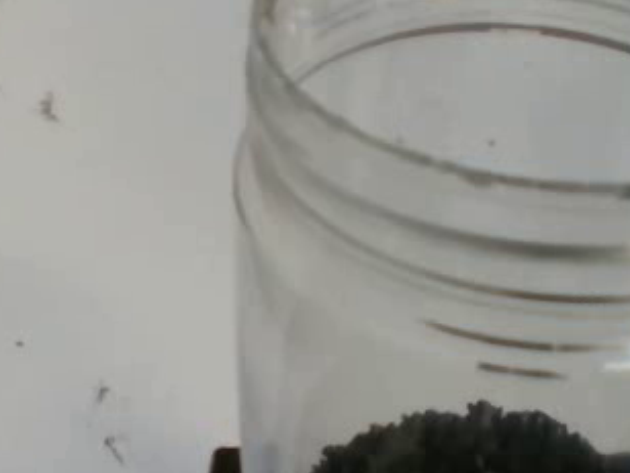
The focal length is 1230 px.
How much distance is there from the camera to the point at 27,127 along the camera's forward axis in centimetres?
41.5

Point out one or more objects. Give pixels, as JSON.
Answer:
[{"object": "clear jar", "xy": [522, 312]}]

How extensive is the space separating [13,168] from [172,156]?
55 millimetres

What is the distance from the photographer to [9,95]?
42.7 cm

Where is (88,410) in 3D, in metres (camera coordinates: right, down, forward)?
(-0.060, 0.047, 0.325)

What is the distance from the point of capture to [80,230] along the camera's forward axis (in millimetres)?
381

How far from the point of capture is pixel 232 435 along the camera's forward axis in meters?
0.330

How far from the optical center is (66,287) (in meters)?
0.360

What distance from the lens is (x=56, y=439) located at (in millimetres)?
315

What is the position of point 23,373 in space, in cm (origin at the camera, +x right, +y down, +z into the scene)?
(-7.9, 3.7, 33.0)

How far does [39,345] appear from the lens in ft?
1.115

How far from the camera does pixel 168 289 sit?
369 mm
